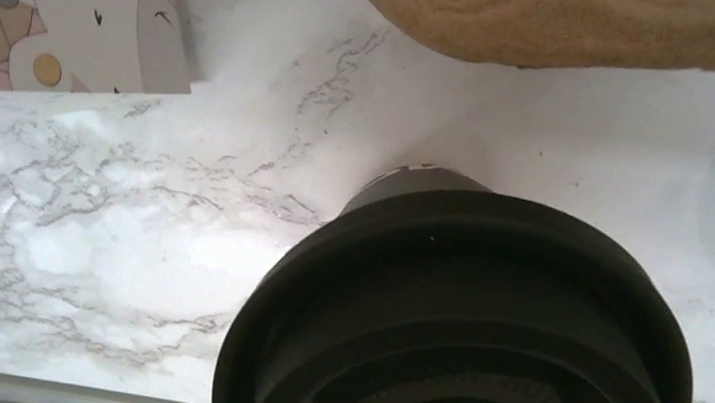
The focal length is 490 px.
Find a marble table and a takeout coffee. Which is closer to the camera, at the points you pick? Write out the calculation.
Marble table: at (149, 206), depth: about 20.5 cm
Takeout coffee: at (455, 380), depth: about 7.1 cm
Compare the depths: 7.1 < 20.5
Answer: takeout coffee
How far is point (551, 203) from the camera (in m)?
0.186
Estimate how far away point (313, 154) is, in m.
0.190
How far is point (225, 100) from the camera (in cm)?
18.6
